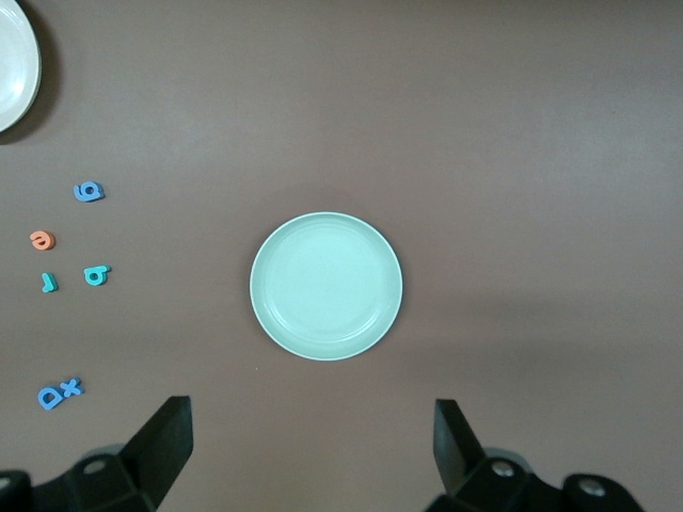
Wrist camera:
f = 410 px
From the end effector fingertips to the green plate seen at (326, 285) it is 15.6 in.
